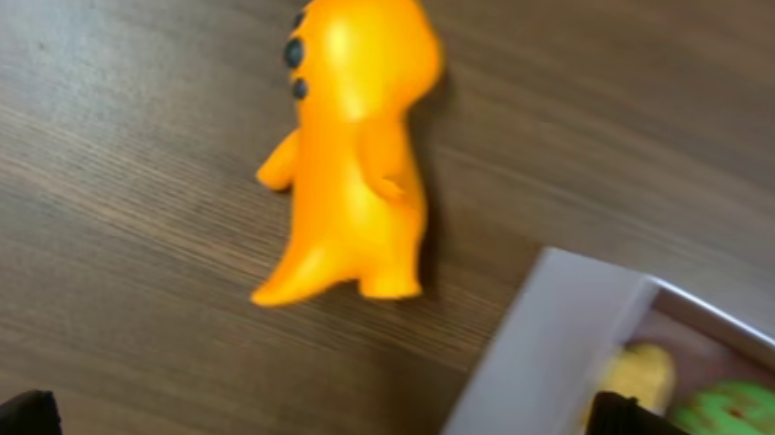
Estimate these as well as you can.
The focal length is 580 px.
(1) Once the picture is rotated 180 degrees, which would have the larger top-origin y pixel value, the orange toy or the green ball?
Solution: the orange toy
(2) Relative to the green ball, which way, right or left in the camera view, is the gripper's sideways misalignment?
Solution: left
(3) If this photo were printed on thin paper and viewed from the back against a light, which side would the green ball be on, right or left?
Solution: left
